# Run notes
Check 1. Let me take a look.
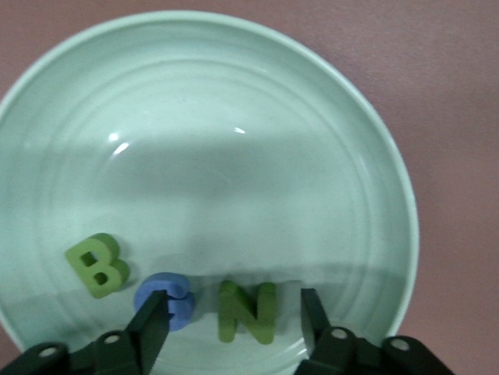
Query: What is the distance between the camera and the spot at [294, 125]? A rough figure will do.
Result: About 14 centimetres.
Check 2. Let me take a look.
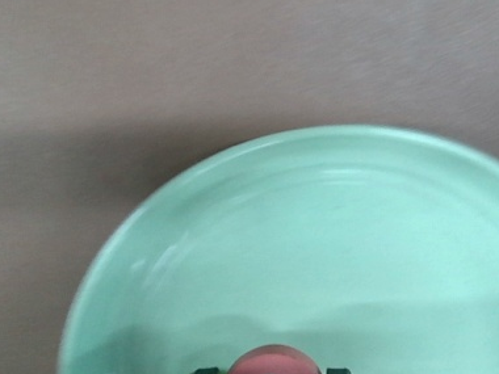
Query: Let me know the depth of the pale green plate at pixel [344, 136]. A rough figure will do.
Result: About 16 centimetres.
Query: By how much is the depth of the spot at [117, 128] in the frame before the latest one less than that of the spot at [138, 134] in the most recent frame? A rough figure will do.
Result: 4 centimetres.
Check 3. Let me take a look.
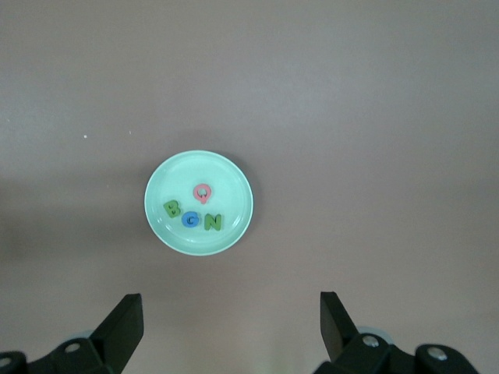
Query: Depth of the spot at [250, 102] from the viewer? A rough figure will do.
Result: About 55 centimetres.
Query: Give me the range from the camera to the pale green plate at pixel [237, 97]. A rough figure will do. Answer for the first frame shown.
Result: About 14 centimetres.
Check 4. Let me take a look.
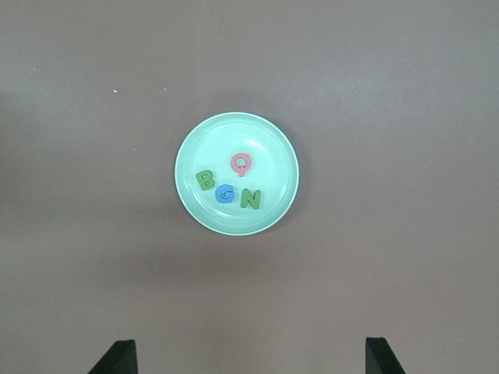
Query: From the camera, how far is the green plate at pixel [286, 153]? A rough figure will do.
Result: About 62 centimetres.
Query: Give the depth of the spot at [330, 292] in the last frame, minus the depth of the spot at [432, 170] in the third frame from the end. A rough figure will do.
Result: 50 centimetres.
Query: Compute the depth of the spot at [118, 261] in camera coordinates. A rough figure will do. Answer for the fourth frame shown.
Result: About 68 centimetres.
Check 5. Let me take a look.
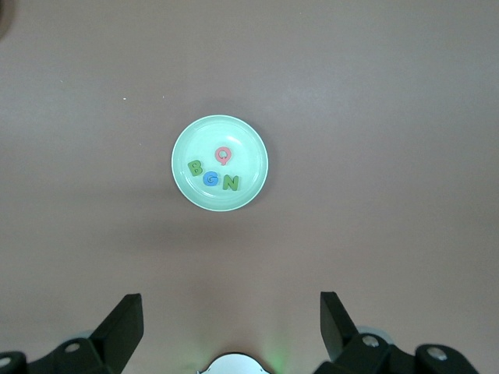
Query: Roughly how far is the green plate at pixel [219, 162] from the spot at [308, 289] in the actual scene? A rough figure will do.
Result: About 35 centimetres.
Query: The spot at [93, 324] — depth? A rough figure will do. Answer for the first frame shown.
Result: About 17 centimetres.
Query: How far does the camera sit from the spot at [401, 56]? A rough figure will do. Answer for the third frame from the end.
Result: About 54 centimetres.
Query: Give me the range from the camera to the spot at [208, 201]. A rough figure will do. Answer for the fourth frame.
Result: About 65 centimetres.
